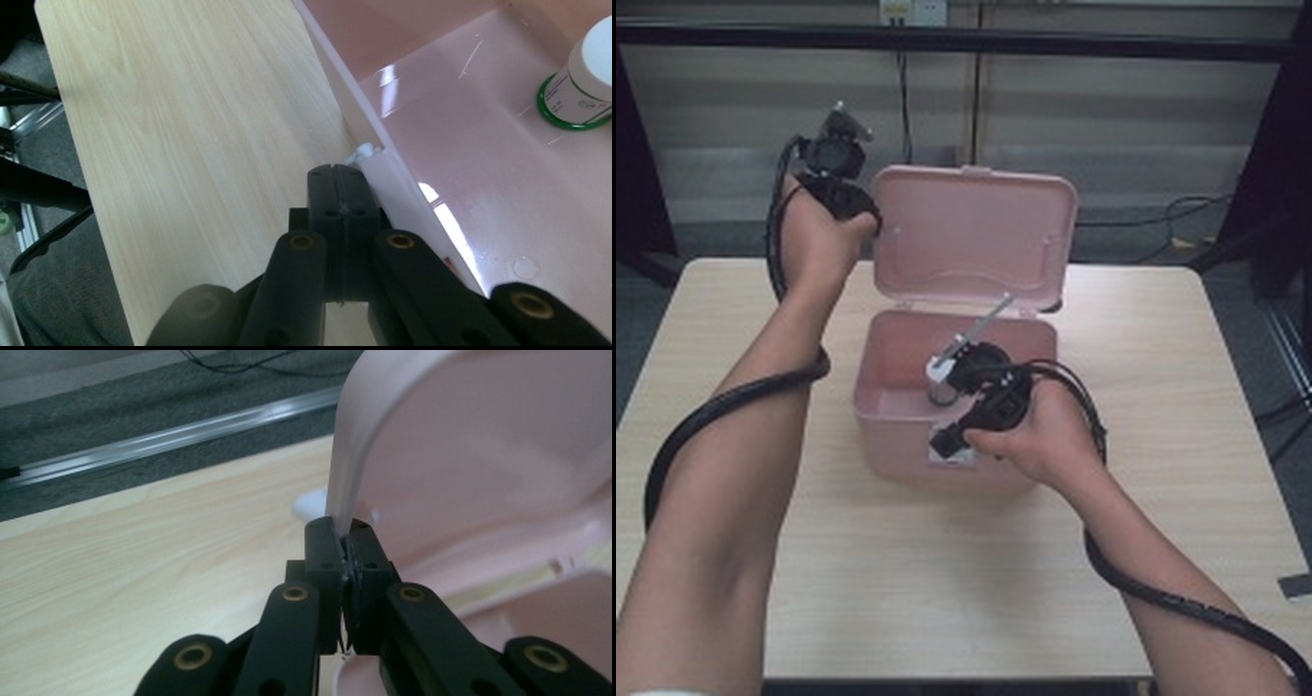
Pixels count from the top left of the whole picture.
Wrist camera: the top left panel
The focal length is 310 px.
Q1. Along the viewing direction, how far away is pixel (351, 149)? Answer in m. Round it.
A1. 0.22 metres.

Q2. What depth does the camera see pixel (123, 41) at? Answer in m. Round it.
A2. 0.30 metres.

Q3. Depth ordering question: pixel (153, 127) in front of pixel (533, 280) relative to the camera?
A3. No.

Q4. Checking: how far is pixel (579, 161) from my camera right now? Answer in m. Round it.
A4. 0.18 metres.

